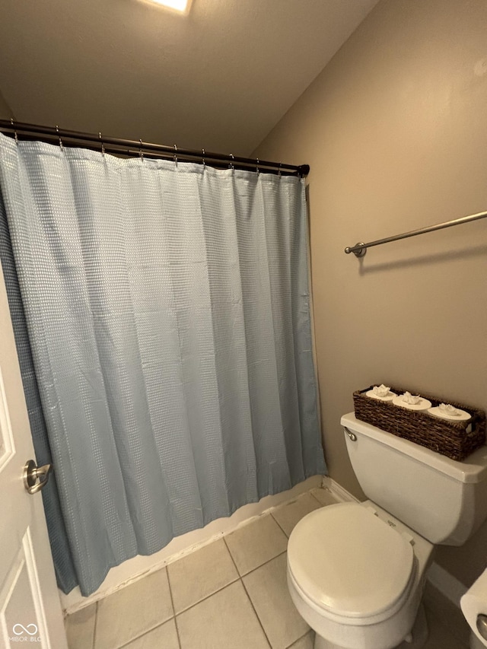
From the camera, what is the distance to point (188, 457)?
122 centimetres

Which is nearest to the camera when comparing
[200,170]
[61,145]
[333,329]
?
[61,145]

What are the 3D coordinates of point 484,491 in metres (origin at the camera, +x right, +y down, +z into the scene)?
(0.73, 0.50, 0.77)

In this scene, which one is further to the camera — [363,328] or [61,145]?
[363,328]

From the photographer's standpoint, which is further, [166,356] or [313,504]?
[313,504]

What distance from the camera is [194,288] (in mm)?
1186

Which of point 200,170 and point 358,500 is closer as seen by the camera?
point 200,170

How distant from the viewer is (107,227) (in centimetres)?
103

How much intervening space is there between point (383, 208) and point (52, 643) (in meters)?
1.77

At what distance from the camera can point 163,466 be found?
1186 mm

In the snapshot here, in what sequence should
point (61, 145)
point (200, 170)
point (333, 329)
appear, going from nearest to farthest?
point (61, 145)
point (200, 170)
point (333, 329)

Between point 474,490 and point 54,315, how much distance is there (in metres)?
1.48

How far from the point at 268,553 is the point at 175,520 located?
1.63ft

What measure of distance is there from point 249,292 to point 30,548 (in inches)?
45.2

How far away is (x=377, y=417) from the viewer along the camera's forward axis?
987mm

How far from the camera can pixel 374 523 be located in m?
0.92

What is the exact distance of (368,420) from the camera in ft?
3.37

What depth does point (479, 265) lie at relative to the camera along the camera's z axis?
0.81 m

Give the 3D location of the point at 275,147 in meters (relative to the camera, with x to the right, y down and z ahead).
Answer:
(0.20, -1.09, 1.59)

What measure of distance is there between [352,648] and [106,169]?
1.75 m

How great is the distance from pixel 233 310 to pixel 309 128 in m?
1.02

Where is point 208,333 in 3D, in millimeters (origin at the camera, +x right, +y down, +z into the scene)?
(-164, 43, 1217)

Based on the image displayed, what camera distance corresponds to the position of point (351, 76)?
1091 mm
